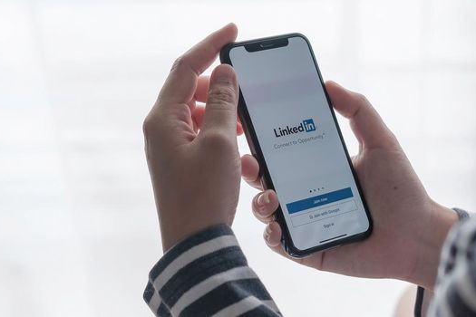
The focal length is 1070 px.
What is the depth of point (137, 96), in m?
0.853
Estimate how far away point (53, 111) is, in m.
0.852
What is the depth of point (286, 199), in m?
0.675
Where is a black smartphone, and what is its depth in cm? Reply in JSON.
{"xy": [297, 144], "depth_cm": 68.5}
